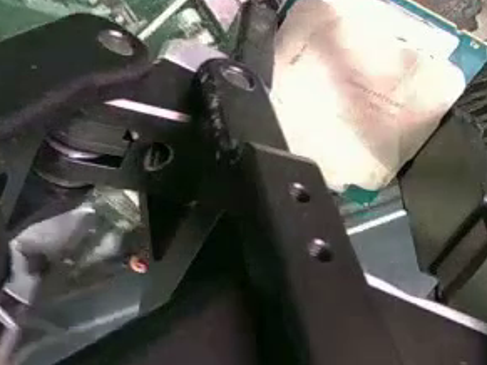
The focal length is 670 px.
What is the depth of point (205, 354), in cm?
6.9
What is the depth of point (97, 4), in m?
0.225
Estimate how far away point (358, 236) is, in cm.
26.8
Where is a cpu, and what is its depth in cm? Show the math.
Position in the image: (363, 82)
Edge pixels: (274, 37), (434, 129)
Span in pixels = √((434 − 274)² + (129 − 37)²) = 185 px
True span ≈ 4.3 cm
Distance = focal length × true span / span in pixels = 670 × 4.3 / 185 = 15.6 cm
